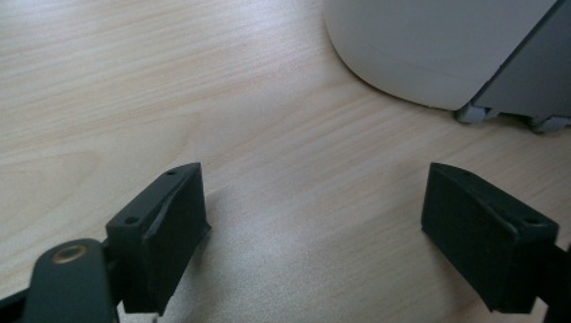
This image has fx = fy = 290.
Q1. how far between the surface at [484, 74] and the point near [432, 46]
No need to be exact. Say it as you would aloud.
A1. twenty-two millimetres

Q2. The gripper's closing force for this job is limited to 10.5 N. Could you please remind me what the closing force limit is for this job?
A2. The closing force limit is 10.5 N.

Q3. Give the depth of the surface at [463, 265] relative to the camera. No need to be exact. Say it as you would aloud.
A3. seventy-three millimetres

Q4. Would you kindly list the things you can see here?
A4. I can see two dark gripper fingers, a light wood-grain surface, and part of a pale grey object with a darker grey section.

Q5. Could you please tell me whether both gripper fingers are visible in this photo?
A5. Yes, both are visible.

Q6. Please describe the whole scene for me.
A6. A pair of dark gripper fingers reaches in from the lower left and lower right, held open over a light surface with a wood-grain pattern. At the upper right, part of a pale grey object with a rounded edge and a darker grey section is in view. The space between the fingers is empty.

